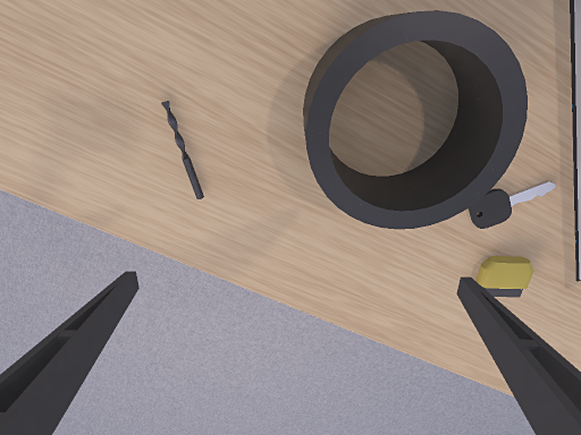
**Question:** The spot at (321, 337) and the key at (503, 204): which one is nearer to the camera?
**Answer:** key at (503, 204)

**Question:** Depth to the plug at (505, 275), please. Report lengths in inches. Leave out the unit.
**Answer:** 9.6

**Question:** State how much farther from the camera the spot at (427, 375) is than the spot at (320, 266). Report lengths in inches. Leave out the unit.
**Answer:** 48.2

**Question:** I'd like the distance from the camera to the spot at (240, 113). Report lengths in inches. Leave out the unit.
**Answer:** 8.2

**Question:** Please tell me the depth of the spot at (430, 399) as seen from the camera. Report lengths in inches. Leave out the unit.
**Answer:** 60.8

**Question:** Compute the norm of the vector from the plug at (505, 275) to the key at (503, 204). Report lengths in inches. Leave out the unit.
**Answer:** 2.0

